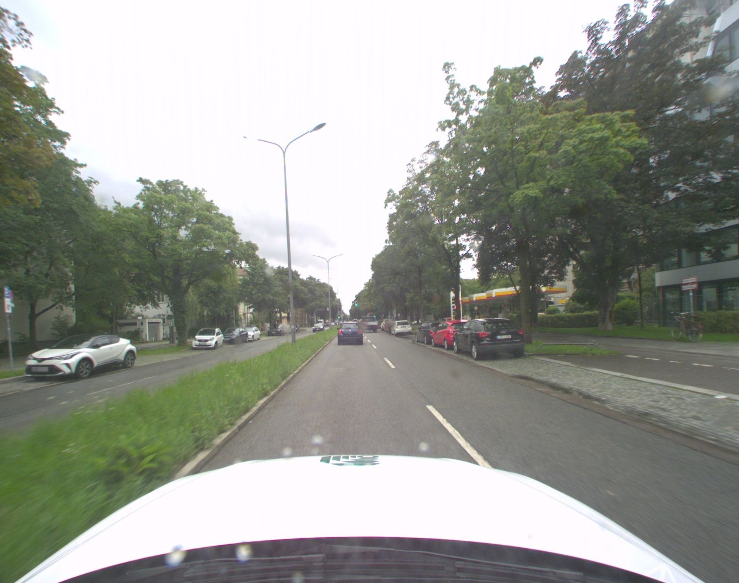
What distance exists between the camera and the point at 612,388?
768 centimetres

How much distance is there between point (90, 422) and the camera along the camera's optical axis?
3632mm

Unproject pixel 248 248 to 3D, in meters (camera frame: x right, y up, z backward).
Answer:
(-9.45, 3.28, -27.25)

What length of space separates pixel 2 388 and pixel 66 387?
7.53 feet

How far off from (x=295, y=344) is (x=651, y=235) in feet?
58.7

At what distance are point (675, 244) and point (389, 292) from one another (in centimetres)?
2984

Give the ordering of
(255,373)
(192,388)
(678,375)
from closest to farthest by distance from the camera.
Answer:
1. (192,388)
2. (255,373)
3. (678,375)

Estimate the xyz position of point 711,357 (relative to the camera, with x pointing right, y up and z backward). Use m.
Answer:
(9.31, -1.82, -10.41)

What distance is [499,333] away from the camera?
12.4 m

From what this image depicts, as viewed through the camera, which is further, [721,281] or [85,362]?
[721,281]

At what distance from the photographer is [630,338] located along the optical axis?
16896mm

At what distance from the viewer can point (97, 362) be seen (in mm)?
12696

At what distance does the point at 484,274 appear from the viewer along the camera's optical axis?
3220 cm

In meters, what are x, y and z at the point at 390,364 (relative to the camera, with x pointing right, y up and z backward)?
(0.66, -2.52, -12.32)

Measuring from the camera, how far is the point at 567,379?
354 inches

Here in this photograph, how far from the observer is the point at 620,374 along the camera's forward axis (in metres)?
9.10

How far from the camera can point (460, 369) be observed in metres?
11.1

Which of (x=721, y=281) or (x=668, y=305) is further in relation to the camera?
(x=668, y=305)

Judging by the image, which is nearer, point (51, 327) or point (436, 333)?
point (436, 333)

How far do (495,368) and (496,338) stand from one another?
1.17 metres

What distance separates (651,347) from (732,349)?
6.24 ft

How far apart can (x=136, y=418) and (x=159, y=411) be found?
278 millimetres

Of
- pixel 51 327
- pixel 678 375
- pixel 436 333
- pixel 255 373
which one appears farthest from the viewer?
pixel 51 327
